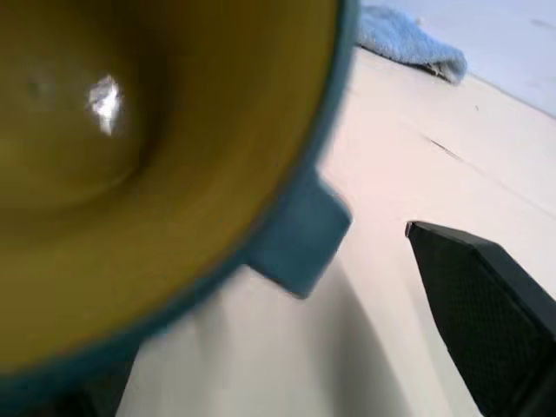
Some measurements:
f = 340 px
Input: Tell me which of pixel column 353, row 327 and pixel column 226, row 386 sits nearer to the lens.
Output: pixel column 226, row 386
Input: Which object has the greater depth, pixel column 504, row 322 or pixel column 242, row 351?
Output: pixel column 242, row 351
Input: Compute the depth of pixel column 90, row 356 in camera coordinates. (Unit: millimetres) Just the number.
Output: 37
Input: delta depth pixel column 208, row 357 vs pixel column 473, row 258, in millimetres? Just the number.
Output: 22
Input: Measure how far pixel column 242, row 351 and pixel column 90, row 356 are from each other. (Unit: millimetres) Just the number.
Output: 64
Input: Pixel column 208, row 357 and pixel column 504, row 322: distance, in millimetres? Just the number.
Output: 69
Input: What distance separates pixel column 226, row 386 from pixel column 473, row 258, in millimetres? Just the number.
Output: 66
